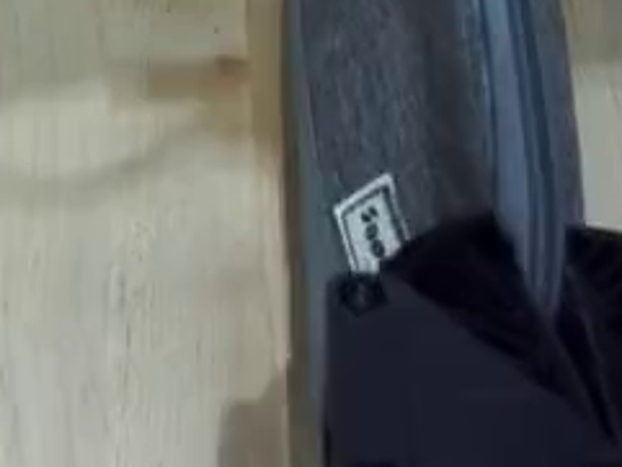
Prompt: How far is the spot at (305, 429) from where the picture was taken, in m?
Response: 0.269 m

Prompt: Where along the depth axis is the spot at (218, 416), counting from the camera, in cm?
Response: 26.7 cm

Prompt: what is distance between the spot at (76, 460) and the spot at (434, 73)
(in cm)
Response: 14.1 cm

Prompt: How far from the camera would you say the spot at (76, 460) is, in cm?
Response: 25.7 cm

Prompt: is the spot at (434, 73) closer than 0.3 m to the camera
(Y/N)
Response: Y

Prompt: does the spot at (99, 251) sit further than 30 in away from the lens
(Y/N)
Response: N

